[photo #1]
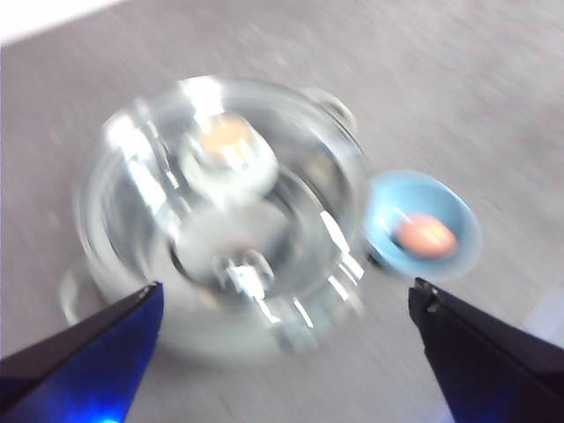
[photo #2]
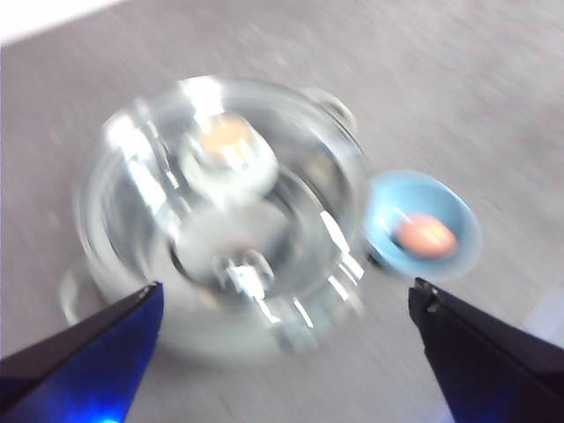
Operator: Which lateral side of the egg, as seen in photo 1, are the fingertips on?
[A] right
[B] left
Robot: [B] left
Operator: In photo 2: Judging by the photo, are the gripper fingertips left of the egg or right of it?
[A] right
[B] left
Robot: [B] left
